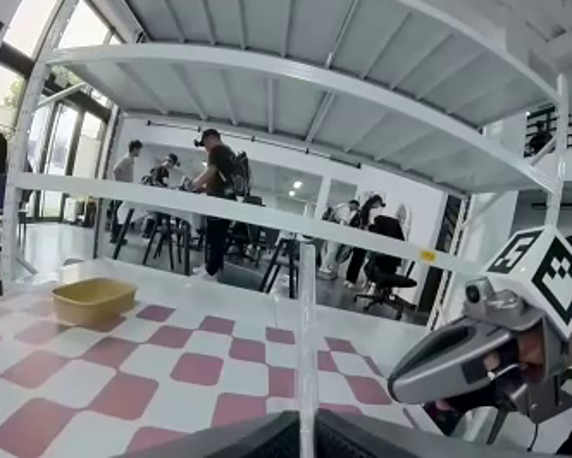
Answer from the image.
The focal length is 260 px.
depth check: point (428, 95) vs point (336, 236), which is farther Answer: point (428, 95)
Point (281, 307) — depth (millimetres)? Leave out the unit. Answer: 1096
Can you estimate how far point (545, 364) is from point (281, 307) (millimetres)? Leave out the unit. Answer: 1023
